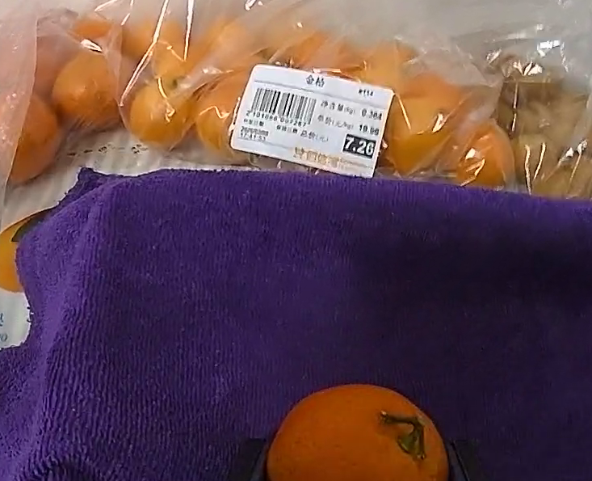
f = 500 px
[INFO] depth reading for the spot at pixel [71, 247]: 13.2 centimeters
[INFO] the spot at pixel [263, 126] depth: 19.0 centimeters
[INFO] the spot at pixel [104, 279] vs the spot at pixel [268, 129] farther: The spot at pixel [268, 129]
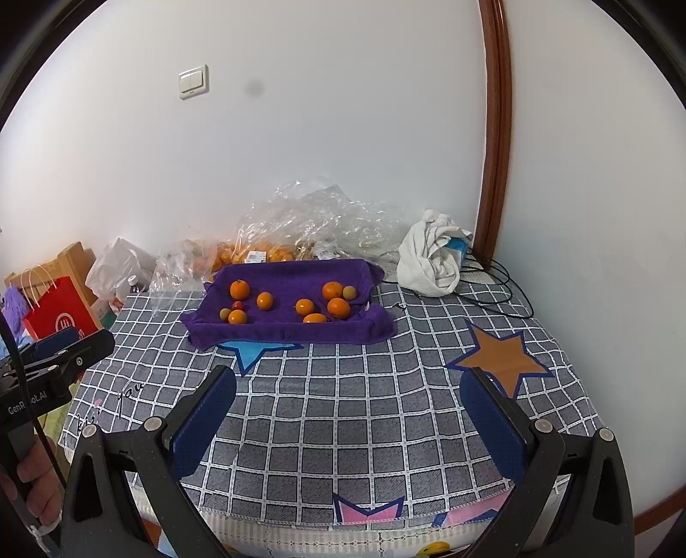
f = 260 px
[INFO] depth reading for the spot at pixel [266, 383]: 36.3 centimeters
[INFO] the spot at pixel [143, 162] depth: 54.0 centimeters
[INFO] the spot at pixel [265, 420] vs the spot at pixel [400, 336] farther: The spot at pixel [400, 336]
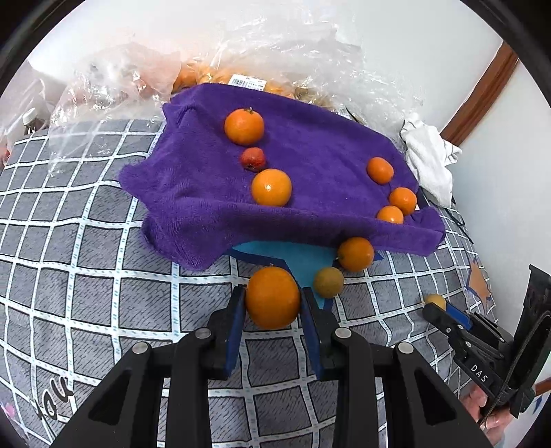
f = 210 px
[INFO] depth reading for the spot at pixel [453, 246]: 28.9 centimeters
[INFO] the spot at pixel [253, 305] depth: 10.5 centimeters
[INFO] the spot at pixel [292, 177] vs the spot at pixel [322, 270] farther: The spot at pixel [292, 177]
